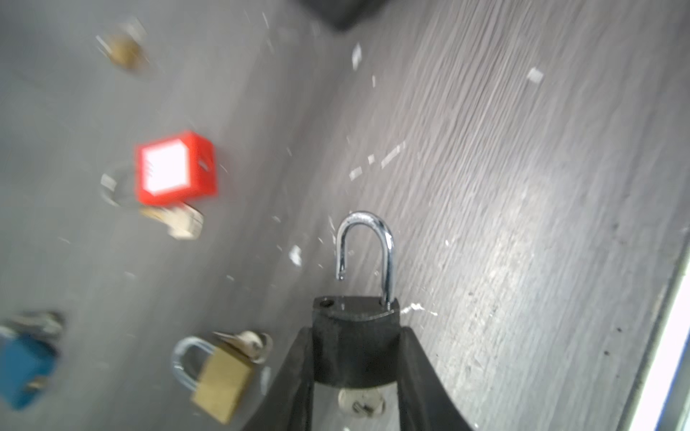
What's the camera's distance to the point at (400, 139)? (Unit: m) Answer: Around 0.159 metres.
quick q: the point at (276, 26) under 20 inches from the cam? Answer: Yes.
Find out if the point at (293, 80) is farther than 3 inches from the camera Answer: Yes.
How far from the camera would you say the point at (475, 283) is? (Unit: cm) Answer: Around 14.1 centimetres.
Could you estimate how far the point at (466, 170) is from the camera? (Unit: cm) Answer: Around 15.0 centimetres.
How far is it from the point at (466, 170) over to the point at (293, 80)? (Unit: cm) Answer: Around 13.6 centimetres.
